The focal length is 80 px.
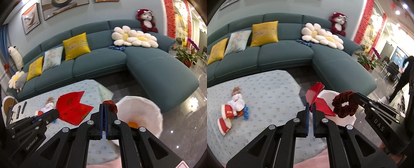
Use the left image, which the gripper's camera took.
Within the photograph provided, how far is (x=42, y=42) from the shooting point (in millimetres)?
1084

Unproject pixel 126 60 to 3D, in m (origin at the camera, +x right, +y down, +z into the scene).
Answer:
(0.284, -0.331, 0.921)

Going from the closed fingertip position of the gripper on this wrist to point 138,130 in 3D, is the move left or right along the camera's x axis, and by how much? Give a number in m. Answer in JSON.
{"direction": "right", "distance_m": 0.033}

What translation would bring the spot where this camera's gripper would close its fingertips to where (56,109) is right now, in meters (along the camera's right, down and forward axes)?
(-0.096, 0.009, 0.009)

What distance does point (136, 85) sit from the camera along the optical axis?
106.0 centimetres

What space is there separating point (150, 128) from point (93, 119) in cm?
39.3

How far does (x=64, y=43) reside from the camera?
111.1 centimetres

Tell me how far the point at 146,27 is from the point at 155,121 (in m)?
1.708

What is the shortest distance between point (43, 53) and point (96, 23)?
46.34 inches

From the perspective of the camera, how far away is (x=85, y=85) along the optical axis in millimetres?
559

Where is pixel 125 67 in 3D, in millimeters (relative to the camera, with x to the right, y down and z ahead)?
(285, -256, 988)

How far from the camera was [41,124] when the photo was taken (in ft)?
0.246

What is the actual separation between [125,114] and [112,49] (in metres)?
0.942

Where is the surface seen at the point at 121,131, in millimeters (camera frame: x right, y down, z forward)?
(16, 40, 63)

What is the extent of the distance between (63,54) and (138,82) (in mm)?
1237

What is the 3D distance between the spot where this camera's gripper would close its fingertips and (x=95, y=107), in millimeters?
296

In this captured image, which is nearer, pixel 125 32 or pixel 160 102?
pixel 160 102

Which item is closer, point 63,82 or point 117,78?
point 63,82

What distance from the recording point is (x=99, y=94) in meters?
0.480

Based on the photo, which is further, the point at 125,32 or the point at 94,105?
the point at 125,32

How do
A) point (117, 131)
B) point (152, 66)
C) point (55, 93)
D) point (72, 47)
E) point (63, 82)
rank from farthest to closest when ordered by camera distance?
point (72, 47), point (63, 82), point (152, 66), point (55, 93), point (117, 131)

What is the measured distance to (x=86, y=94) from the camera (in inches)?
19.31

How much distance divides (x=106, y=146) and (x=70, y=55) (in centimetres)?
124.8

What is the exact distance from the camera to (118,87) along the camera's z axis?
109.9 cm

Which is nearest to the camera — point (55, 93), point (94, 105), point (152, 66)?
point (94, 105)

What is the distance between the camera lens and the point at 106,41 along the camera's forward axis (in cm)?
122.5

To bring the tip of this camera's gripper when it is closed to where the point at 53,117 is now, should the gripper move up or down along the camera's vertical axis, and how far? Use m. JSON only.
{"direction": "down", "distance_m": 0.021}
